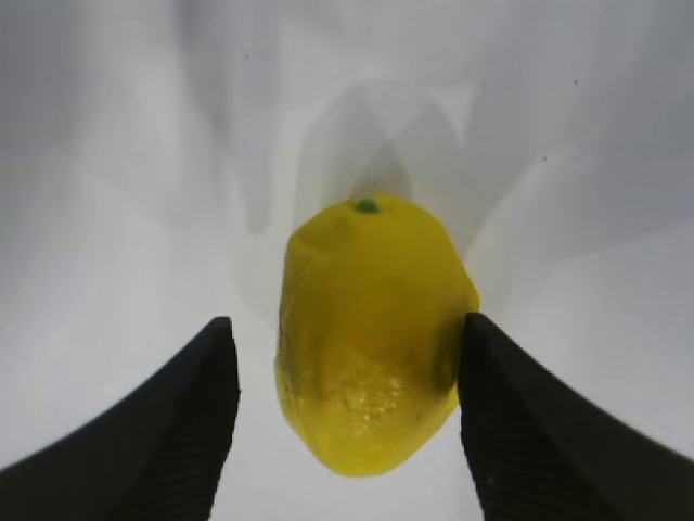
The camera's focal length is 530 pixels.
Straight-line distance, the point at (350, 88) to the lemon at (369, 338)? 6.6 centimetres
Can you tell how far the lemon at (369, 338) is from the camera? 11.4 centimetres
What's the z-distance of the point at (262, 314) from the camera? 16.5 centimetres
Does the point at (60, 355) lie beyond 10 centimetres of the camera? Yes
